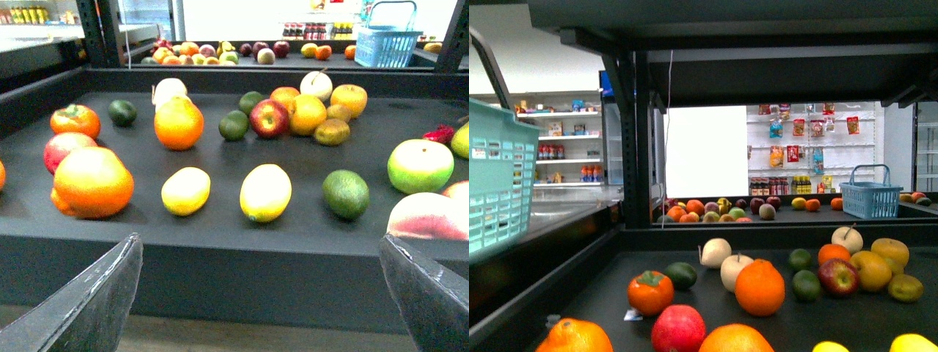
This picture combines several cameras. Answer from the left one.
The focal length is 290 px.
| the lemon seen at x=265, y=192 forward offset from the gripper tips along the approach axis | 0.235 m |
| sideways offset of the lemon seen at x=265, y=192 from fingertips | 0.030 m right |
